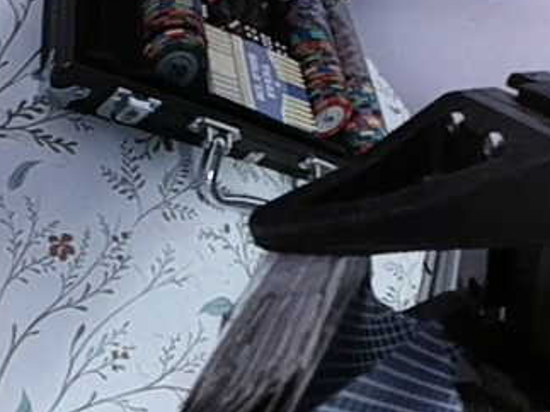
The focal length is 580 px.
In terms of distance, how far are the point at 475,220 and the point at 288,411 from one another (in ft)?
0.196

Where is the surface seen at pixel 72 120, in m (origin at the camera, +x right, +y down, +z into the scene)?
(-0.104, -0.046, 0.286)

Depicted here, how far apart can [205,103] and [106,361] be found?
15.0 centimetres

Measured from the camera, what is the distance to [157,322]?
0.897 feet

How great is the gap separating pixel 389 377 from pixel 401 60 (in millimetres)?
581

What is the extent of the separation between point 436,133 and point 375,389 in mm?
77

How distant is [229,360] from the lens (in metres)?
0.096

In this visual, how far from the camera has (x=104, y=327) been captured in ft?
0.823

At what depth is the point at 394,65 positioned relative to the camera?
65.5 cm

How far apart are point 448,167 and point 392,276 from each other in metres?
0.311

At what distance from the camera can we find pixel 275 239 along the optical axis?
136 mm

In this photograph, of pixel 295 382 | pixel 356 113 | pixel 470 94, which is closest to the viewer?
pixel 295 382

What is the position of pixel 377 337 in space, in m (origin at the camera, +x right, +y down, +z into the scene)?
(0.023, 0.029, 0.124)

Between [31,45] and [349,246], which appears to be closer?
[349,246]

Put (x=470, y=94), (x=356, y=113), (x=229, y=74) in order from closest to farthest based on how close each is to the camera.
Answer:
(x=470, y=94), (x=229, y=74), (x=356, y=113)

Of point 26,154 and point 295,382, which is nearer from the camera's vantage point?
point 295,382

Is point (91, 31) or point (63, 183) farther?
point (91, 31)

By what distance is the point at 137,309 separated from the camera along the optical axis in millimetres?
268

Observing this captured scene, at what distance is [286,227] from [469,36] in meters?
0.558

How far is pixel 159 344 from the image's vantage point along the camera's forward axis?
269mm

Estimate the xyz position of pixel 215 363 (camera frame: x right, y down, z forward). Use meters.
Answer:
(-0.010, 0.027, 0.097)

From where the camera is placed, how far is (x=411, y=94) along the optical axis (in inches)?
26.35

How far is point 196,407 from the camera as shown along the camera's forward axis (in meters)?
0.092
